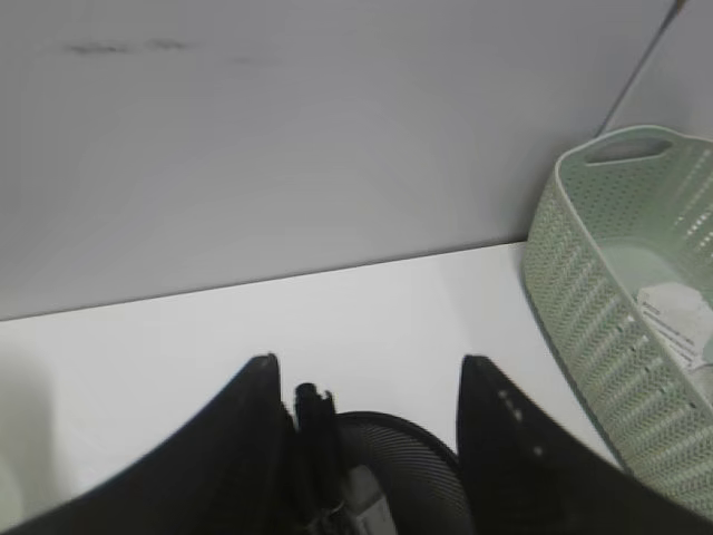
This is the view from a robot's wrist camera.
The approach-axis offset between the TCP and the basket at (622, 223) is 27.5 cm.
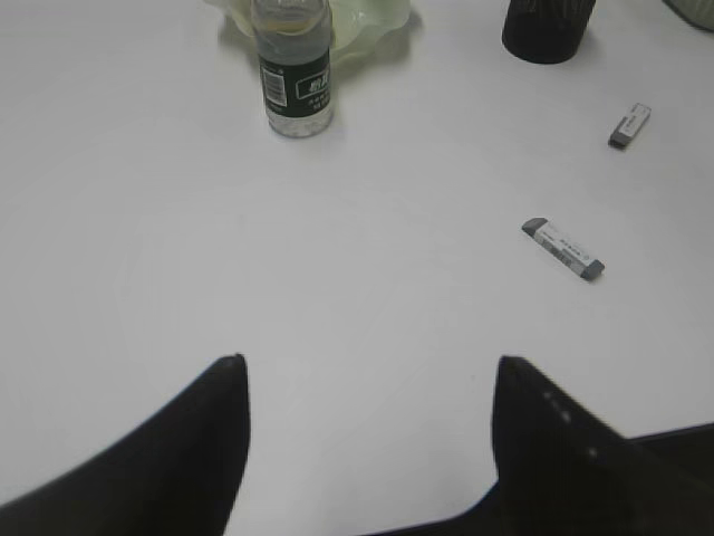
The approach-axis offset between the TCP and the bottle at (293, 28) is 33.7 cm.
